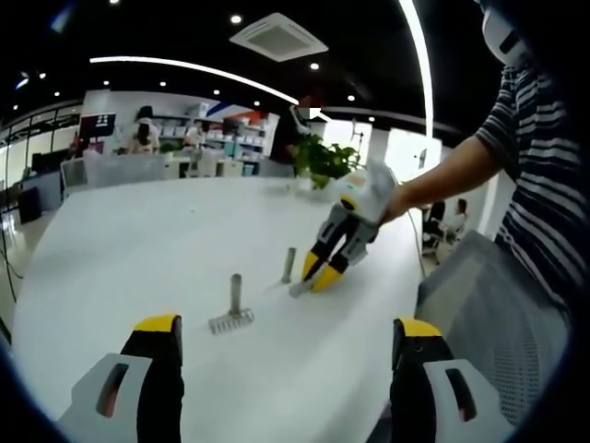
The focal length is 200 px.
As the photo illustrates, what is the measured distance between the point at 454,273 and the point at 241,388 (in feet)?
1.304

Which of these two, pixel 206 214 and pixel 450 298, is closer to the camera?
pixel 450 298

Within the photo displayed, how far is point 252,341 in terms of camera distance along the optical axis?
0.603ft

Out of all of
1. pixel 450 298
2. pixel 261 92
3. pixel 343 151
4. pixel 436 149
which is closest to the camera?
pixel 450 298

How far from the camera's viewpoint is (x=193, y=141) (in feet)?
10.614

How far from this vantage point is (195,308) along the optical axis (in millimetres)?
208

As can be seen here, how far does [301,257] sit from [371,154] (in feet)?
16.462

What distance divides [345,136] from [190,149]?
4018mm

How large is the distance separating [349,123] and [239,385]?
570.3 cm

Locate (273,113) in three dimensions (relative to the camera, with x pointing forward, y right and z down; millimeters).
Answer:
(5031, -536, -3385)

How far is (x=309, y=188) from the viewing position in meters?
1.041

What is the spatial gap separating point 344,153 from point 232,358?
922 mm

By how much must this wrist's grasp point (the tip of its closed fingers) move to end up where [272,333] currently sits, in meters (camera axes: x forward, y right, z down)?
(0.086, -0.026, 0.062)

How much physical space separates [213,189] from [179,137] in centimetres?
434.6

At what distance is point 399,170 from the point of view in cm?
413.6

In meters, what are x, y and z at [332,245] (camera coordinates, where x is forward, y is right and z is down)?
(0.296, 0.063, 0.026)

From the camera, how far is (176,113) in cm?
356.4

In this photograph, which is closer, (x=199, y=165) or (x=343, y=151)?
(x=343, y=151)

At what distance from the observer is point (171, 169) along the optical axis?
2263mm

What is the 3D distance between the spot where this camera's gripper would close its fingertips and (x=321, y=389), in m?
0.101

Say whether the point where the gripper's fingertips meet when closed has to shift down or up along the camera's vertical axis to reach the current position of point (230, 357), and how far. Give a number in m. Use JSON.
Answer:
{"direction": "down", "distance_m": 0.071}

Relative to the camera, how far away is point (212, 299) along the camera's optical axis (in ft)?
0.762

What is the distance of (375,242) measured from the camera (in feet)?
1.775

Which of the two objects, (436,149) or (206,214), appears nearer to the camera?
(206,214)

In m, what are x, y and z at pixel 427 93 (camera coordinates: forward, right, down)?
(1.947, 2.150, -2.138)

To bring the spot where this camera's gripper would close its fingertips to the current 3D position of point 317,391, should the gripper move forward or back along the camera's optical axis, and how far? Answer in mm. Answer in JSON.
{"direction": "forward", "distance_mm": 20}

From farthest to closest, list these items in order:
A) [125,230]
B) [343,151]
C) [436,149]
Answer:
1. [436,149]
2. [343,151]
3. [125,230]
